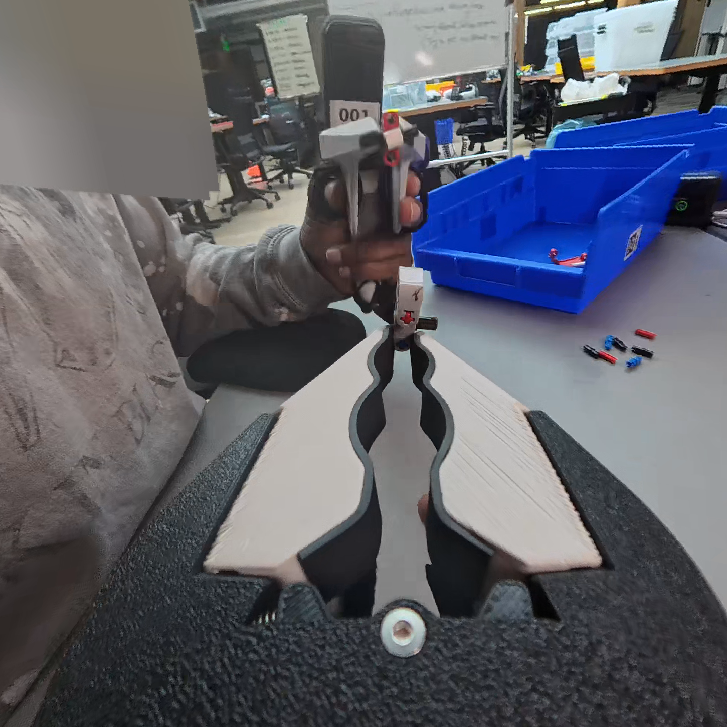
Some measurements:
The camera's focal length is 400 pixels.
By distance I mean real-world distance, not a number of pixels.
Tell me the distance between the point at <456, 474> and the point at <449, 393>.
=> around 2.7 cm
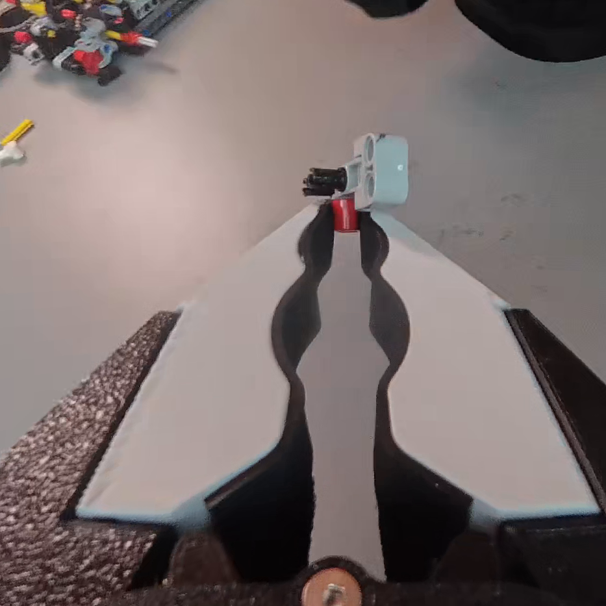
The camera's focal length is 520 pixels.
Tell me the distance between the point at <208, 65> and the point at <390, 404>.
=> around 32.8 cm
